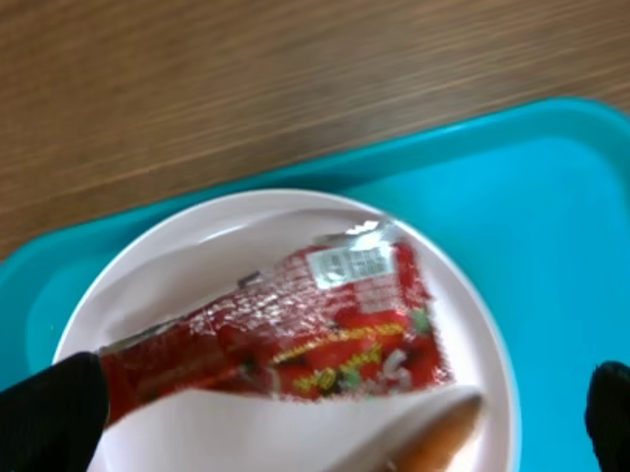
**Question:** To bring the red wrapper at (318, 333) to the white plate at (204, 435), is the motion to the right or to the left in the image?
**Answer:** left

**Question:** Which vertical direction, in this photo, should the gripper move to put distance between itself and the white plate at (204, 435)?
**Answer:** up

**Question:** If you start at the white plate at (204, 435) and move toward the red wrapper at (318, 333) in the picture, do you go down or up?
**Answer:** up

